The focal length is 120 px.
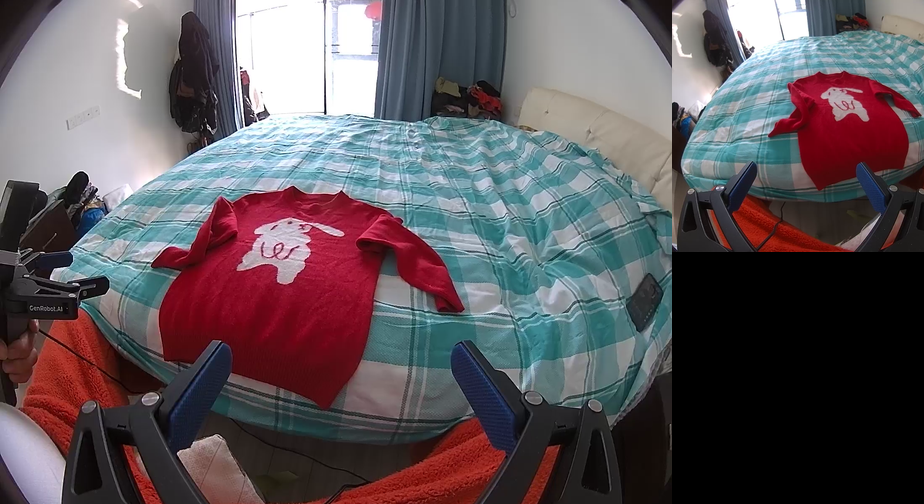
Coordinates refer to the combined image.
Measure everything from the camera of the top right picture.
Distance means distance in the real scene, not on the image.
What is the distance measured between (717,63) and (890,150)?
2.795 meters

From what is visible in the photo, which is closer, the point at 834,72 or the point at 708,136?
the point at 708,136

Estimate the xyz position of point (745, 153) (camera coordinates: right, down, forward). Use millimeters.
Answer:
(-151, 79, 315)

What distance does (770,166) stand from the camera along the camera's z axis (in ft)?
0.942

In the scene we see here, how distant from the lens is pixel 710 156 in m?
0.331

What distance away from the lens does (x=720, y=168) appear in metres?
0.299

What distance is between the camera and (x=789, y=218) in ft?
1.871

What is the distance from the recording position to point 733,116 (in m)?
0.483

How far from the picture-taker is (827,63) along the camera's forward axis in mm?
642

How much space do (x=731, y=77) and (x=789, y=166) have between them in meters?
0.909

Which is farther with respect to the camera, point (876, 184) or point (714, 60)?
point (714, 60)

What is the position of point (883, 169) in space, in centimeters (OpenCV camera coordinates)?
(23.6, 11.9, 25.2)

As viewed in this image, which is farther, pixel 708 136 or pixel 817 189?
pixel 708 136

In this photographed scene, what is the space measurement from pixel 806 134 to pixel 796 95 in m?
0.135

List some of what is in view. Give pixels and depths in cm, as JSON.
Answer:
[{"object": "red sweater", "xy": [848, 133], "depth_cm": 29.6}, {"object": "bed", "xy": [745, 108], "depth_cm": 48.8}]

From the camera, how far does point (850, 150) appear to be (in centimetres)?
26.9

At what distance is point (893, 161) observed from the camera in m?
0.246

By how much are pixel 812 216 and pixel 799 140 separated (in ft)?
1.825
